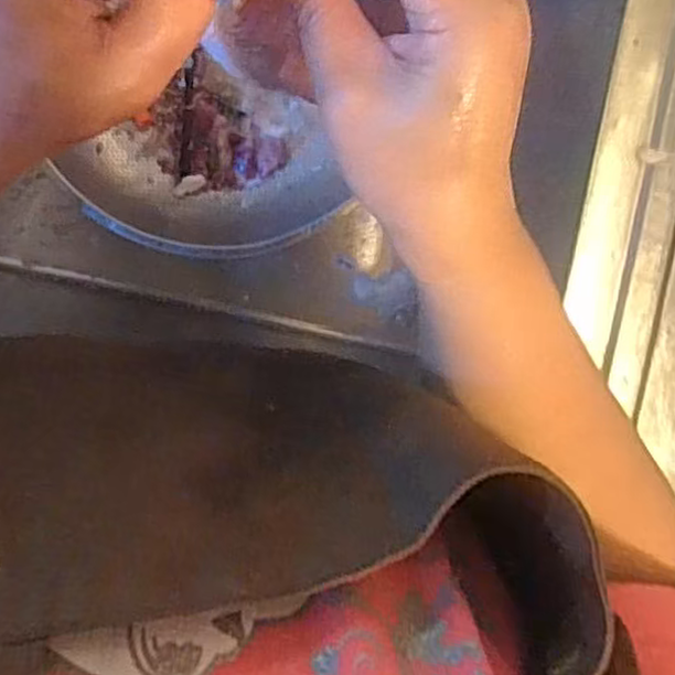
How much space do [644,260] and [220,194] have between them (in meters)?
0.33

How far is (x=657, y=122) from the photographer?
450 millimetres

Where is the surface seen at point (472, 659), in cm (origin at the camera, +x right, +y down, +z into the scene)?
(3.3, 7.8, 22.1)

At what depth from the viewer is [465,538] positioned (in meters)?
0.28

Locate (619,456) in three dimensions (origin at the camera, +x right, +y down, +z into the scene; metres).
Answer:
(0.103, 0.039, 0.307)

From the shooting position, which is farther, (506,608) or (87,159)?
(87,159)

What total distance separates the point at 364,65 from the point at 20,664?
0.590 feet

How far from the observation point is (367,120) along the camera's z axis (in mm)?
226

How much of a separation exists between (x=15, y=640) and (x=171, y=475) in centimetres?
6.2

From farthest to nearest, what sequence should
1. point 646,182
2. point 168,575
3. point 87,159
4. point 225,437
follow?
point 87,159, point 646,182, point 225,437, point 168,575

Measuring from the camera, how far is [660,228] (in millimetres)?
459

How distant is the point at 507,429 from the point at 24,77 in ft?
0.65

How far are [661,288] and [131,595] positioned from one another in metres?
0.37

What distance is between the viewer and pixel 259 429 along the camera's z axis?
0.26m

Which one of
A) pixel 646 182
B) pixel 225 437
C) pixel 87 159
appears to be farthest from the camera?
pixel 87 159

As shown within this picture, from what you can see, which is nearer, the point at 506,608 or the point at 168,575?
the point at 168,575

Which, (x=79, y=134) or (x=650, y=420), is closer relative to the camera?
(x=79, y=134)

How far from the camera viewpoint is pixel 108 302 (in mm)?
625

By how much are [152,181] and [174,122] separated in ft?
0.17

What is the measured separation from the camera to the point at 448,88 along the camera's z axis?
0.712 ft

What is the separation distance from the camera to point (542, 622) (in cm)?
26.8

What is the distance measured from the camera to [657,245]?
0.46m

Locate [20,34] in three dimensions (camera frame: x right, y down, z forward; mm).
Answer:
(-86, -82, 183)
